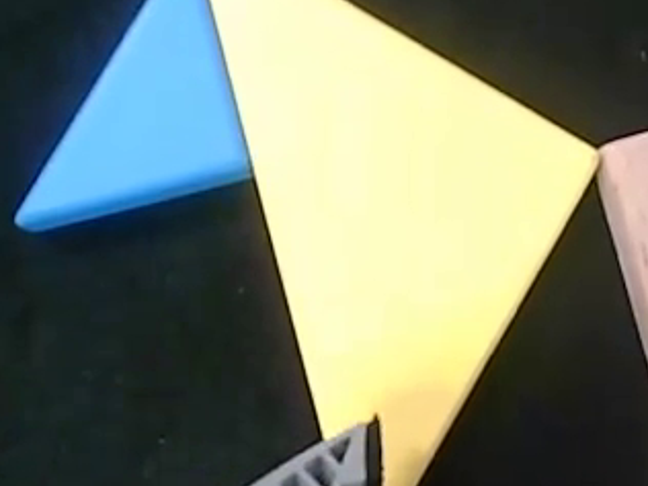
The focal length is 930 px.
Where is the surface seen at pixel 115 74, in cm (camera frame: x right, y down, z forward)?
(-2.9, -2.4, 14.0)

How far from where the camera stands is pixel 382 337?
132 millimetres

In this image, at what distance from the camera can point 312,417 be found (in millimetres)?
135

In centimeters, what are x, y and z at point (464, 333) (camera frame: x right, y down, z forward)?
(2.0, 1.3, 13.1)

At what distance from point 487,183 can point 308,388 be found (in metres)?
0.04

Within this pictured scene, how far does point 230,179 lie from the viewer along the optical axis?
0.453 feet

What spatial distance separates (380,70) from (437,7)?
14 mm

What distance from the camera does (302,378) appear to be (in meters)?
0.14

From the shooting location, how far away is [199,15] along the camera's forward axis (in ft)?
0.46

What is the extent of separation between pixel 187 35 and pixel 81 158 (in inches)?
0.92

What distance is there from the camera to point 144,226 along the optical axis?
14.1cm

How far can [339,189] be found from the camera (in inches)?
5.32

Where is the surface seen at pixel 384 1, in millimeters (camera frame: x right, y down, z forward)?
(9, -36, 142)

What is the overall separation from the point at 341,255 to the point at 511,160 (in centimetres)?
2.8

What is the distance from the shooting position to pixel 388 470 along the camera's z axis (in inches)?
5.15

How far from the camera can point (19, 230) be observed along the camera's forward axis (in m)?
0.14

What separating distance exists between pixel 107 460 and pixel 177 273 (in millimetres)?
29
